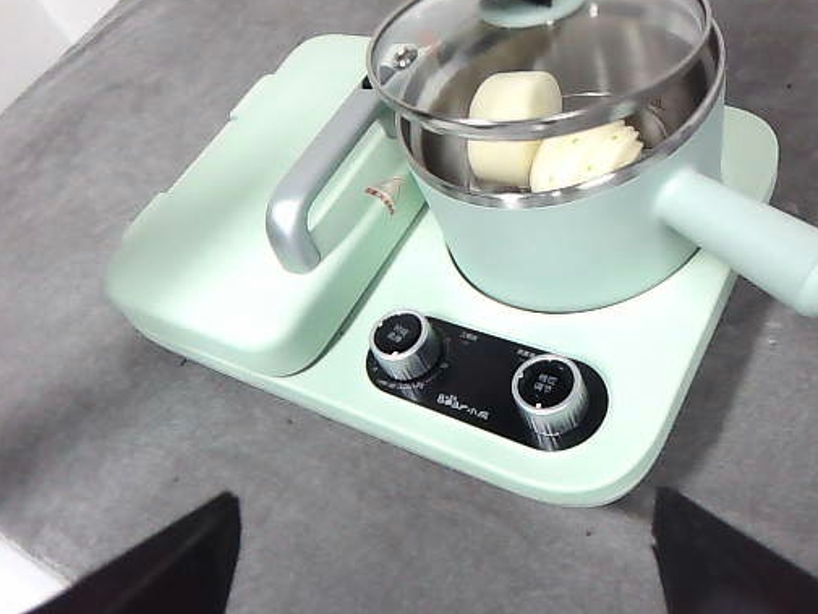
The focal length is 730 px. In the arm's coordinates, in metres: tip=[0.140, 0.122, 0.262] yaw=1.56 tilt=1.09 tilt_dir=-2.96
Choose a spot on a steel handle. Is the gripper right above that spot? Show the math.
Steel handle: at (305, 196)
Where the gripper would land: below the image
Error right in the image ~ -0.118 m
Error up in the image ~ 0.246 m
Image right, in the arm's axes = (cos(yaw), sin(yaw)) = (cos(1.56), sin(1.56)) = (0.011, 1.000)
Image up, in the arm's axes = (-sin(yaw), cos(yaw)) = (-1.000, 0.011)
Move = error right * image right + error up * image up = -0.118 * (0.011, 1.000) + 0.246 * (-1.000, 0.011) = (-0.247, -0.115) m
Target = tip + move = (0.140, 0.122) + (-0.247, -0.115) = (-0.107, 0.007) m
Distance to move = sqrt((-0.247)**2 + (-0.115)**2) = 0.272 m
Lined up (within 0.02 m)? 0.272 >= 0.02, so no
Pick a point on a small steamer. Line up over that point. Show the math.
Small steamer: at (580, 221)
Where the gripper would land: below the image
Error right in the image ~ 0.019 m
Error up in the image ~ 0.190 m
Image right, in the arm's axes = (cos(yaw), sin(yaw)) = (cos(1.56), sin(1.56)) = (0.011, 1.000)
Image up, in the arm's axes = (-sin(yaw), cos(yaw)) = (-1.000, 0.011)
Move = error right * image right + error up * image up = 0.019 * (0.011, 1.000) + 0.190 * (-1.000, 0.011) = (-0.190, 0.021) m
Target = tip + move = (0.140, 0.122) + (-0.190, 0.021) = (-0.050, 0.143) m
Distance to move = sqrt((-0.190)**2 + 0.021**2) = 0.191 m
Already lined up (within 0.02 m)? 0.191 >= 0.02, so no
